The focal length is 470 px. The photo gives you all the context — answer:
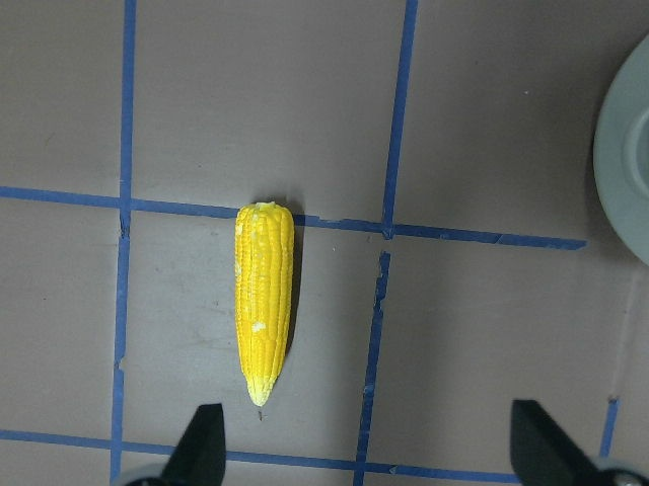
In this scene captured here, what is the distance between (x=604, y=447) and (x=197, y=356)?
0.413m

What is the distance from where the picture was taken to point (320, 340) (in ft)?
1.475

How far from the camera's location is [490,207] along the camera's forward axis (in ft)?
1.411

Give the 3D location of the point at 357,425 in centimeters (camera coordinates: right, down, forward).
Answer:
(2.8, 18.1, 46.2)

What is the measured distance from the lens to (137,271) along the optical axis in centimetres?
43.8

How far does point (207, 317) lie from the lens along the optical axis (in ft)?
1.463

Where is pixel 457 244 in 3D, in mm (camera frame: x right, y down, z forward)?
(119, 2, 435)

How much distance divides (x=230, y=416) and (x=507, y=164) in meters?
0.356

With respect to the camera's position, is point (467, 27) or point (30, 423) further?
point (30, 423)

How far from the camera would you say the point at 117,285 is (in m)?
0.440

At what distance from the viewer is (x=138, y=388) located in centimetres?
45.5

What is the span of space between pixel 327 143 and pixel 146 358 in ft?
0.878

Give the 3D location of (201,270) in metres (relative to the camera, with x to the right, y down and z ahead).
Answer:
(-0.120, 0.027, 0.439)

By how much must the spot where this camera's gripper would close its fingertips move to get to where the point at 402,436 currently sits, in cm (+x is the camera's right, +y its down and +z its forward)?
(6.0, 13.4, 30.3)

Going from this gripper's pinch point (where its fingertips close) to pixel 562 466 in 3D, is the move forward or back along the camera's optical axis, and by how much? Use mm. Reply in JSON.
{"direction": "back", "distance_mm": 48}

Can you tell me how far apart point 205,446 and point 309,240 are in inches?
12.47

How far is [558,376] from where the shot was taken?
45.4cm

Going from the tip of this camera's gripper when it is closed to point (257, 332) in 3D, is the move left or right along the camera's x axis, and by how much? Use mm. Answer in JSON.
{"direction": "left", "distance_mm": 74}

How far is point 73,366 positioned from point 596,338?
504mm

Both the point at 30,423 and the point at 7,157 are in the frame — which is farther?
the point at 30,423

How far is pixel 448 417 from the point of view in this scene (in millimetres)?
460

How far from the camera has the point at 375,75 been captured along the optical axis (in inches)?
16.24

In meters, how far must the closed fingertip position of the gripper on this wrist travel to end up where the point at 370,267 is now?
0.281

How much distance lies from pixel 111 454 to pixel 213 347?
153 millimetres
